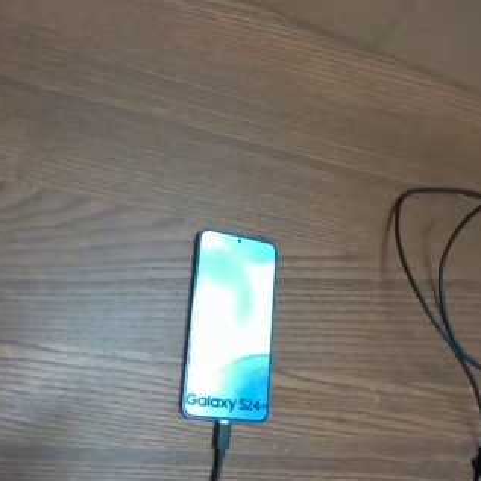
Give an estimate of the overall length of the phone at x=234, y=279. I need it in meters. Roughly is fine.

~0.16 m.

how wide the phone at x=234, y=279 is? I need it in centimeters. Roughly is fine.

~7 cm.

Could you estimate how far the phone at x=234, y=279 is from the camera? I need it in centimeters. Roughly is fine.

~43 cm.

